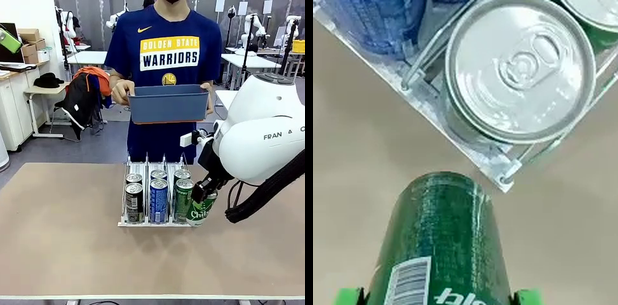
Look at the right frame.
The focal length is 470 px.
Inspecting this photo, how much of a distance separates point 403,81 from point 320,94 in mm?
56

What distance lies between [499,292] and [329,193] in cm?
19.1

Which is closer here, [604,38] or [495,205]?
[604,38]

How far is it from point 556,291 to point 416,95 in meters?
0.160

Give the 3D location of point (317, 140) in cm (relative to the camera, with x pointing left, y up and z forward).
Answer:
(9.6, 0.8, 29.3)

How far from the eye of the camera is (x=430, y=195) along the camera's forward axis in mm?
185

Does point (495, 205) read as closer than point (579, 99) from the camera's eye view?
No

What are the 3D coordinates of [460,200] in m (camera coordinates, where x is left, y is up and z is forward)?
(0.002, -0.019, 0.183)

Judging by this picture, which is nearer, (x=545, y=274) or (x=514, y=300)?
(x=514, y=300)

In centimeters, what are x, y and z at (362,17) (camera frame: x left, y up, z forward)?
(4.2, 5.6, 18.5)

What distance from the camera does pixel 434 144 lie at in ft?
0.979

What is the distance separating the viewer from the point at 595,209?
306 mm

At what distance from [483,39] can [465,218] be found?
64 millimetres

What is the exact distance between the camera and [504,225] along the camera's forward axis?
302mm

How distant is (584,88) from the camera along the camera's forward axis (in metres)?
0.162

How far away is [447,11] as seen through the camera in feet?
0.943

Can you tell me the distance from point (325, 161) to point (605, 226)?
19.2cm

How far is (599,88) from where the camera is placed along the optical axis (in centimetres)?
30.3

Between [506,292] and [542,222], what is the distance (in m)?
0.168

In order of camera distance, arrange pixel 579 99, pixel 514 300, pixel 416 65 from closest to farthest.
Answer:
1. pixel 514 300
2. pixel 579 99
3. pixel 416 65

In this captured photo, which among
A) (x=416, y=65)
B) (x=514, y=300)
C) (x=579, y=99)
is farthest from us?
(x=416, y=65)

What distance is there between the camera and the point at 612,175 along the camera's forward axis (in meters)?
0.306

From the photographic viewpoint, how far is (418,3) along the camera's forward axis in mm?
205
